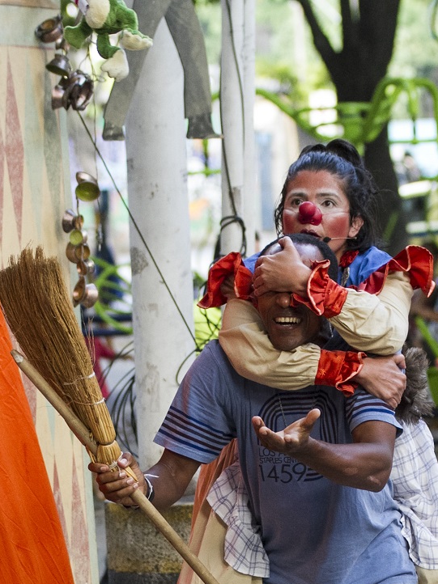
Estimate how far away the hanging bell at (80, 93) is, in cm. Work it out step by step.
Endpoints: (79, 71), (79, 110)
Actual span ~ 10.7 cm
Span in pixels = 110 - 71 = 39 px
Focal length ~ 2870 px
Distance = focal length * actual span / span in pixels = 2870 * 10.7 / 39 = 787.4 cm
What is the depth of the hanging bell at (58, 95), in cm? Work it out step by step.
Endpoints: (61, 77), (63, 108)
Actual span ~ 8.3 cm
Span in pixels = sqrt((63 - 61)**2 + (108 - 77)**2) = 31 px
Distance = focal length * actual span / span in pixels = 2870 * 8.3 / 31 = 768.4 cm
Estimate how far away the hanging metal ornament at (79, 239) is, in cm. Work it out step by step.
Endpoints: (80, 172), (79, 305)
Actual span ~ 37.4 cm
Span in pixels = sqrt((80 - 79)**2 + (305 - 172)**2) = 133 px
Distance = focal length * actual span / span in pixels = 2870 * 37.4 / 133 = 807.1 cm
